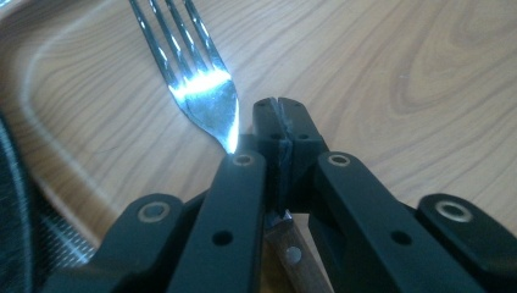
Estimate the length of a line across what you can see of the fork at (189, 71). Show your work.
Actual size ≈ 2.4 cm
Opposite edges: (167, 83), (219, 56)
Size in pixels = sqrt((219 - 167)^2 + (83 - 56)^2) = 59 px
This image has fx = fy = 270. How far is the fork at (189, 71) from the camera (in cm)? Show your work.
Distance = focal length * actual size / size in pixels = 270 * 2.4 / 59 = 11.0 cm
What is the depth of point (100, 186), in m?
0.100
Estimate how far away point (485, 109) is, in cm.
12.7
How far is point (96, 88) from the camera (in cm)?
10.2
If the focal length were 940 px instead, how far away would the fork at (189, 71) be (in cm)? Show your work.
Distance = focal length * actual size / size in pixels = 940 * 2.4 / 59 = 38.2 cm
